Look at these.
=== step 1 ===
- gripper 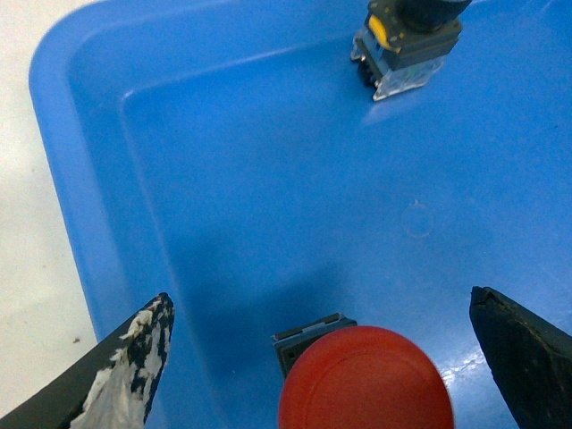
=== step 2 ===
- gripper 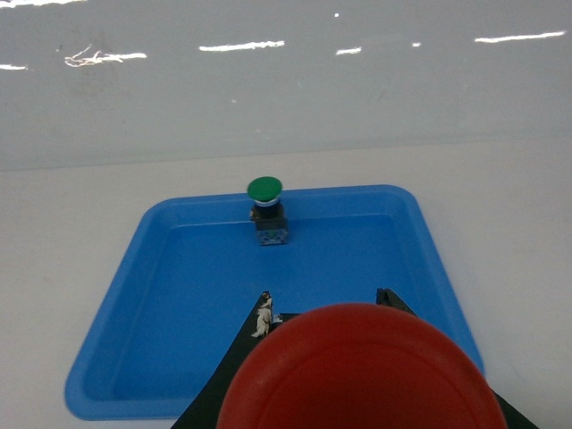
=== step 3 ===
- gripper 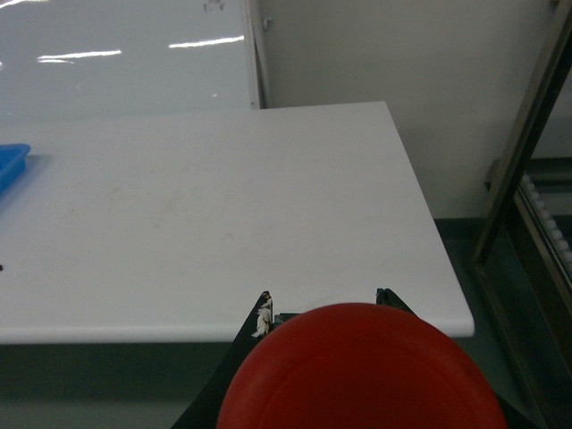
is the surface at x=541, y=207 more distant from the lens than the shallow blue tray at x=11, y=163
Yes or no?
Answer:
yes
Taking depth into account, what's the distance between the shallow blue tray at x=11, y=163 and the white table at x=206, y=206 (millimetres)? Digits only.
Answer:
333
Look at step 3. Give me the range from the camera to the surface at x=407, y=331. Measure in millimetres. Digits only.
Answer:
69
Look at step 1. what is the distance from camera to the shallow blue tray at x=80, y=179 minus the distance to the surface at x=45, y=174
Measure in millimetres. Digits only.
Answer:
-27
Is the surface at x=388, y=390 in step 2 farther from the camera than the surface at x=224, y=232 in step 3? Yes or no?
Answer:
no
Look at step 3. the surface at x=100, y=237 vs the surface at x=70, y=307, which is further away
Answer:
surface at x=100, y=237
